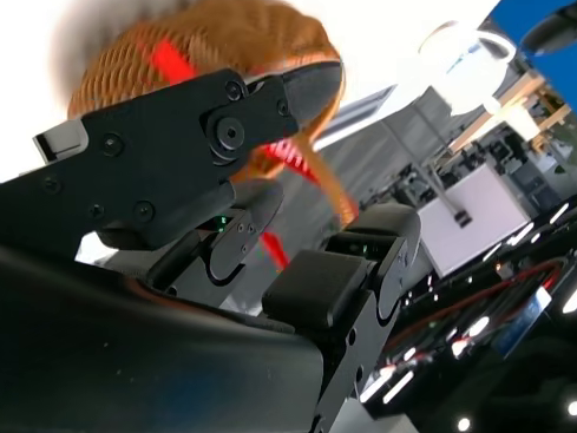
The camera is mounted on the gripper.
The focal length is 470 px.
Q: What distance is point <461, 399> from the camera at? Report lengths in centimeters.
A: The depth is 414.2 centimeters.
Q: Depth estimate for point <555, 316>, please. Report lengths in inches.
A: Maybe 166.0 inches.
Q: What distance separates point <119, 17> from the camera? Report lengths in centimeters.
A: Approximately 26.3 centimeters.
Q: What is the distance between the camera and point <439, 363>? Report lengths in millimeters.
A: Approximately 4848 millimeters.
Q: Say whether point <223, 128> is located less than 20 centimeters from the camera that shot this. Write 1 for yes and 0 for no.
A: 1
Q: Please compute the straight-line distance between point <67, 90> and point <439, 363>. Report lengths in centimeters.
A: Somewhere around 515.6 centimeters.
